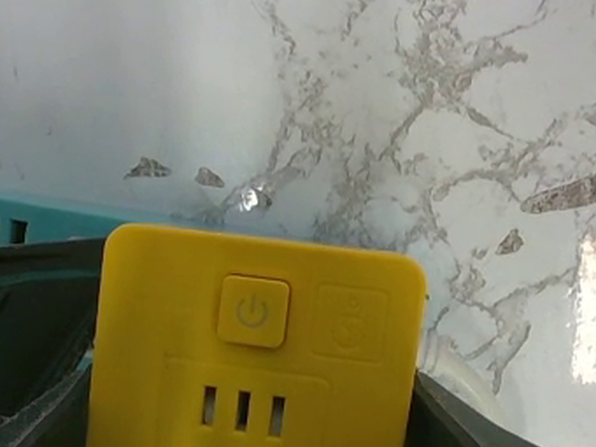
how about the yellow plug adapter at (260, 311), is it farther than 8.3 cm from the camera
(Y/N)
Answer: Y
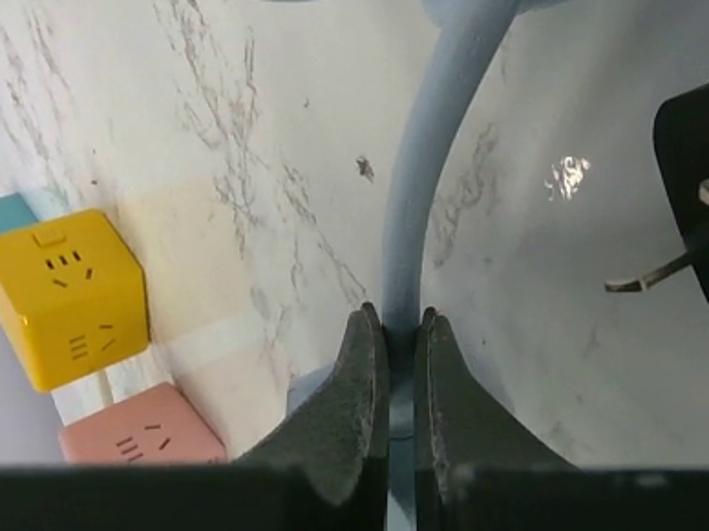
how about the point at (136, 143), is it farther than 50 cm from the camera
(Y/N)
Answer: N
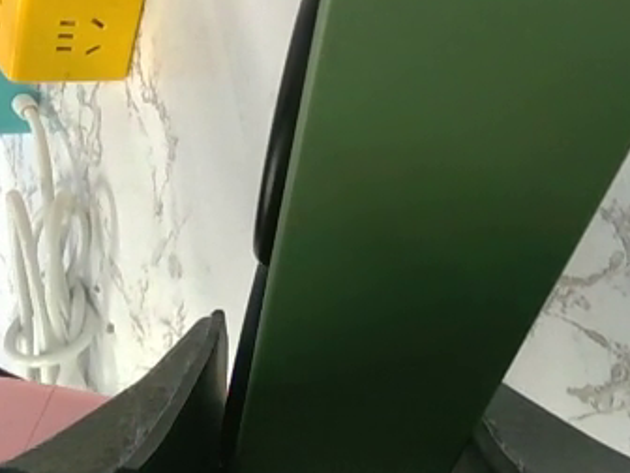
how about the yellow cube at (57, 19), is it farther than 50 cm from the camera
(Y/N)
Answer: N
